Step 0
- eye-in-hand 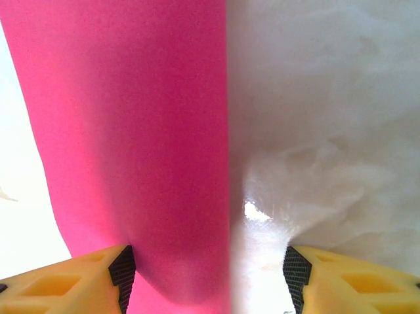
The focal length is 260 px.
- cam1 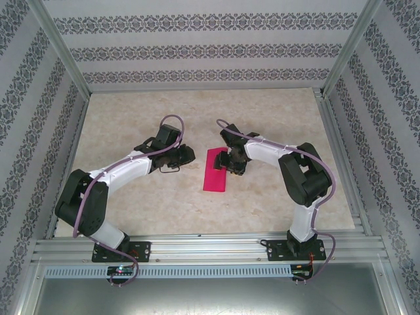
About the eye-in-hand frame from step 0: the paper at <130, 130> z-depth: 8.5 cm.
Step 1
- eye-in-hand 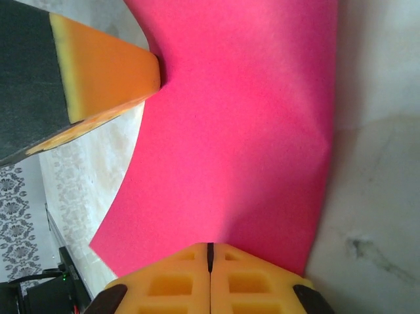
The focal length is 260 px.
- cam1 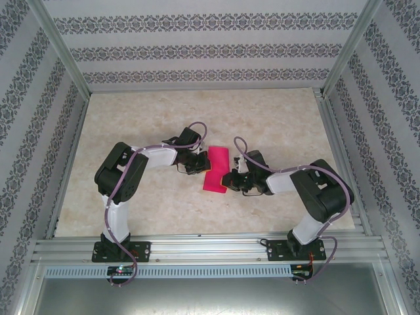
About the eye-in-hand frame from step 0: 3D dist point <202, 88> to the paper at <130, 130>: 2.8 cm.
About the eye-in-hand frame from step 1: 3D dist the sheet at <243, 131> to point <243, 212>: 2.7 cm.
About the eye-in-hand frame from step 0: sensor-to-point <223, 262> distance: 9.9 cm.
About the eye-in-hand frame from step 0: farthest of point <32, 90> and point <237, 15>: Point <32, 90>.
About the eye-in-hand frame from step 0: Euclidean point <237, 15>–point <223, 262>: 8.4 cm.
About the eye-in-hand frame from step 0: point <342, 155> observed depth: 7.3 cm.
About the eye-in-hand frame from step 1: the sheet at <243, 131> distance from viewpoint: 8.1 cm.
